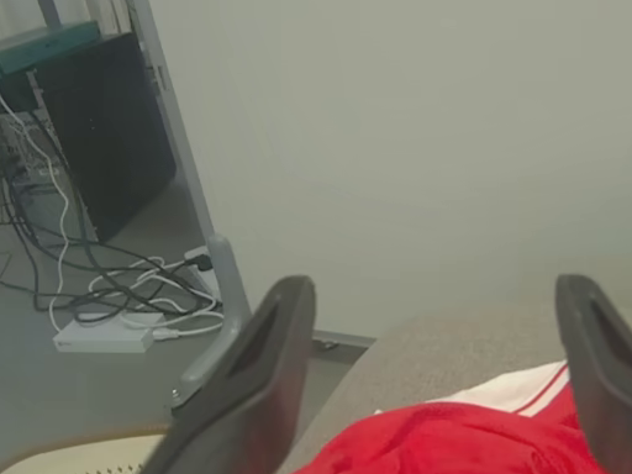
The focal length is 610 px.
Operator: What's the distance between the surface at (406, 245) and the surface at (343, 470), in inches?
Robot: 22.9 inches
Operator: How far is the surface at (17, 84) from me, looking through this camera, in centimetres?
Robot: 160.9 centimetres
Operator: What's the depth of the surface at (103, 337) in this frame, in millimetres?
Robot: 1299 millimetres
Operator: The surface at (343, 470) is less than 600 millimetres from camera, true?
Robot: yes
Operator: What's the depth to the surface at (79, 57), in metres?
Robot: 1.759 metres
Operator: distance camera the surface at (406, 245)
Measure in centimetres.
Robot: 84.6 centimetres
